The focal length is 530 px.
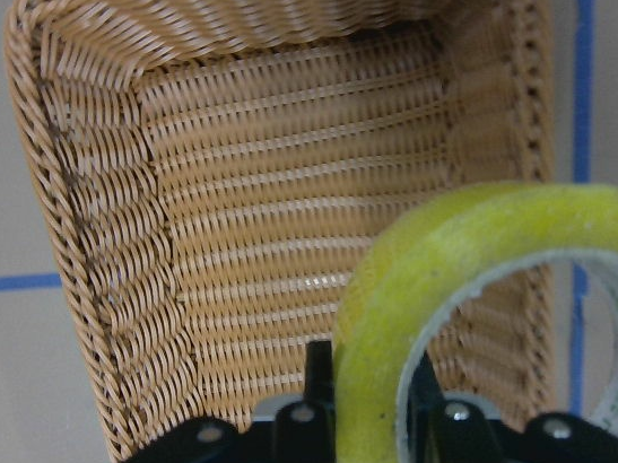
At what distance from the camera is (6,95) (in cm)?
32.3

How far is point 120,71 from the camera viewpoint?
11.57 inches

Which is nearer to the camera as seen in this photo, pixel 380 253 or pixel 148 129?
pixel 380 253

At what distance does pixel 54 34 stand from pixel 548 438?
0.259 m

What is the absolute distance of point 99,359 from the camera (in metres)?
0.291

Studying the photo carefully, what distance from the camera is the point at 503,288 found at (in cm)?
28.2

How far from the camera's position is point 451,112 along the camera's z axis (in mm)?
296

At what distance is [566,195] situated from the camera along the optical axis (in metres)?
0.121

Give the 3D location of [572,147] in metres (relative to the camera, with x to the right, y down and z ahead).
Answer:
(0.159, -0.051, 0.314)

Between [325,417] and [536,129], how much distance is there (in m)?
0.187

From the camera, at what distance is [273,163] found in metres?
0.319

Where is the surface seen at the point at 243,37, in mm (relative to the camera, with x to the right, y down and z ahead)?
(-35, -103, 284)

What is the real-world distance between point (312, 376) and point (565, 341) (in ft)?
0.909

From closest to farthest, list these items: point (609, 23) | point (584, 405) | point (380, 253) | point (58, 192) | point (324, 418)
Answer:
1. point (324, 418)
2. point (380, 253)
3. point (58, 192)
4. point (609, 23)
5. point (584, 405)

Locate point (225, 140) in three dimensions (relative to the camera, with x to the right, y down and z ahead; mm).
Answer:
(-50, -54, 317)

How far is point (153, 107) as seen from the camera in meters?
0.313

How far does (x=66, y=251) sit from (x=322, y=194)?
0.474ft

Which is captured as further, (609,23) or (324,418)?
(609,23)

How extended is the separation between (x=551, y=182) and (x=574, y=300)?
12.5 centimetres

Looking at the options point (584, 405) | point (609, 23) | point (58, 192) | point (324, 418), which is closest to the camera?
point (324, 418)

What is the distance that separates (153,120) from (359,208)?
0.133m

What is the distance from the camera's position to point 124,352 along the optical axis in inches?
11.83
